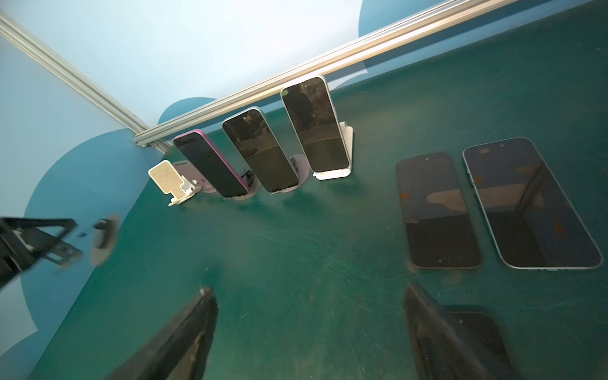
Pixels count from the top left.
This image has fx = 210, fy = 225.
### How far must the arm move sideways so the gripper is aligned with the purple-edged phone at [193, 143]?
[1] right: 0.18 metres
[2] left: 0.18 metres
2

### Operator check: the dark phone at [442, 240] left or right of TCP?
[1] left
[2] right
2

### Ignoring left-right and up-down, how far ahead of the fingers along the gripper's axis is the dark phone at [442, 240]?
[1] 0.24 metres
[2] 0.45 metres
[3] 0.84 metres
[4] 0.13 metres
4

### how far in front of the tool tip is the purple-edged phone at [193, 143], along the approach
[1] 0.06 metres
[2] 0.28 metres
[3] 0.17 metres
[4] 0.10 metres
2

